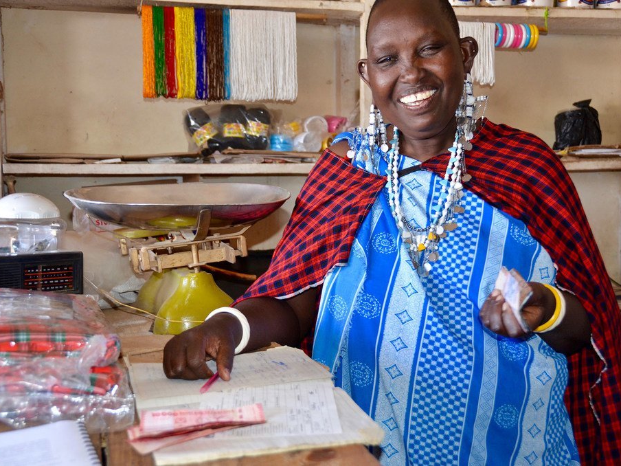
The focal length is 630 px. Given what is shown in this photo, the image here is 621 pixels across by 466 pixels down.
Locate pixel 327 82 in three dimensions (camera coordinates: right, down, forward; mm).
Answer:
(64, -574, 2417)

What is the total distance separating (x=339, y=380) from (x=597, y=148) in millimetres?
1447

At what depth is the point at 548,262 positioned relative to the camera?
4.08ft

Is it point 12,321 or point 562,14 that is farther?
point 562,14

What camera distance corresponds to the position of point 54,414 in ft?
2.35

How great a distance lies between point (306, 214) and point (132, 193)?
477mm

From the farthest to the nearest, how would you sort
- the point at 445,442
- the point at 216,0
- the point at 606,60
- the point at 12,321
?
the point at 606,60
the point at 216,0
the point at 445,442
the point at 12,321

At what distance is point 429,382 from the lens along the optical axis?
1206 millimetres

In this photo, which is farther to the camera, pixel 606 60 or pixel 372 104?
pixel 606 60

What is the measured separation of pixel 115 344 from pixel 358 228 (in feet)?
2.00

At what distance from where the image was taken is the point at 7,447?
63cm

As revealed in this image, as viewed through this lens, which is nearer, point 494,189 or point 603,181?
point 494,189

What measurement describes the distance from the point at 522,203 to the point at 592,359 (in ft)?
1.15

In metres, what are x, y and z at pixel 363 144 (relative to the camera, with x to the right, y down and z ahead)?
(0.12, -0.20, 1.44)

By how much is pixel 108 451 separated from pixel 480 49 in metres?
1.78

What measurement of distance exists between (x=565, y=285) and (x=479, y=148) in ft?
1.11

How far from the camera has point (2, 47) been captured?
213cm

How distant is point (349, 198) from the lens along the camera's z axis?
136cm

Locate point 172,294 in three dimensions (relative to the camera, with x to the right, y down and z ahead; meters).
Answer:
(-0.32, 0.14, 1.48)

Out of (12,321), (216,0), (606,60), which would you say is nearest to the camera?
(12,321)

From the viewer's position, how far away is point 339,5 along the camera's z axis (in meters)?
2.02

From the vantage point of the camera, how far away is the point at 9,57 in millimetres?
2144

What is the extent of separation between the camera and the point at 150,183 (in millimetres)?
2198
